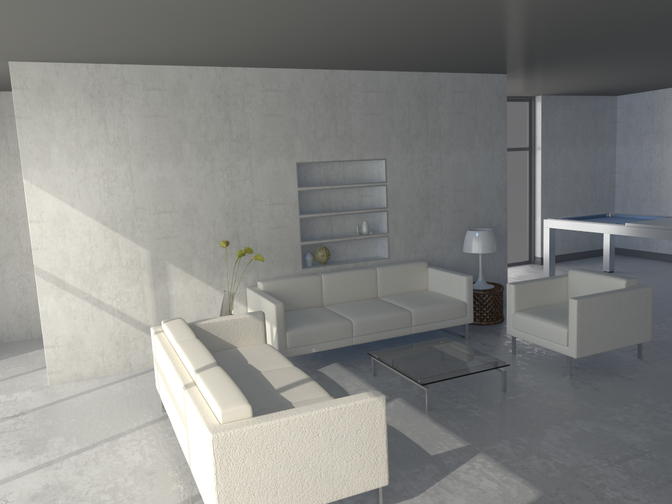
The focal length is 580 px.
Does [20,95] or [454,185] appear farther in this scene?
[454,185]

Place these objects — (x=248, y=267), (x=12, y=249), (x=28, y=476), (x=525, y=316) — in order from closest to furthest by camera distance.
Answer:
(x=28, y=476)
(x=525, y=316)
(x=248, y=267)
(x=12, y=249)

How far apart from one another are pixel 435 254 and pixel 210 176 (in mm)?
2446

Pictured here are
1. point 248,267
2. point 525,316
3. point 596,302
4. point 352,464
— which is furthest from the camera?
point 248,267

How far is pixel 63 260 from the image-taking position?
4589mm

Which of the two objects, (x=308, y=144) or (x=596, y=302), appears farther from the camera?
(x=308, y=144)

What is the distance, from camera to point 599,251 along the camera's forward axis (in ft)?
30.5

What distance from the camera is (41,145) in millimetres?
4432

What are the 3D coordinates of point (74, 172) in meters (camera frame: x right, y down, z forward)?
(-2.04, -0.62, 4.55)

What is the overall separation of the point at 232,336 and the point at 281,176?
171 centimetres

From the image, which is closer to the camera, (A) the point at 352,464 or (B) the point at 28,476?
(A) the point at 352,464

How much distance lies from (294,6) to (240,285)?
8.78ft

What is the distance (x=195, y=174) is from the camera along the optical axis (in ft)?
16.2

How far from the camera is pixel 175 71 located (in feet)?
15.7

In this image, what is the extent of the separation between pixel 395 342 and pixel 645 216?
13.3 ft

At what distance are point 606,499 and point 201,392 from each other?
1.99 metres

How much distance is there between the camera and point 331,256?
5785 mm

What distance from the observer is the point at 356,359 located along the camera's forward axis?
193 inches

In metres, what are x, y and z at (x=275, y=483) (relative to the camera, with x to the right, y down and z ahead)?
(-0.26, 0.97, 2.45)

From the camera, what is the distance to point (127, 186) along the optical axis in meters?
4.72

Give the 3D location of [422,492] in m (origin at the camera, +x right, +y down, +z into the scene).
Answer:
(0.43, 1.19, 2.89)

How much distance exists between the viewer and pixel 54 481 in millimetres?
3166

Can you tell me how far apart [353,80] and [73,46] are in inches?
97.4
